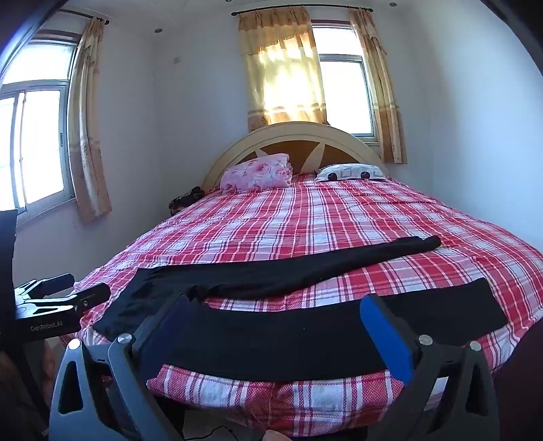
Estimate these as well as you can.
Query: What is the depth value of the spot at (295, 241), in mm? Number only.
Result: 634
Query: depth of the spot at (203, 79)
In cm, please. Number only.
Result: 169.1
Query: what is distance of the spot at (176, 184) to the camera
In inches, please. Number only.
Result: 83.9
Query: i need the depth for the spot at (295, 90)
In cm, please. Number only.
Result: 164.9
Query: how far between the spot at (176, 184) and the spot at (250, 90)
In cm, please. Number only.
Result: 128.8
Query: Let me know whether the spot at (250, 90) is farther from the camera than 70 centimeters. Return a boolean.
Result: True
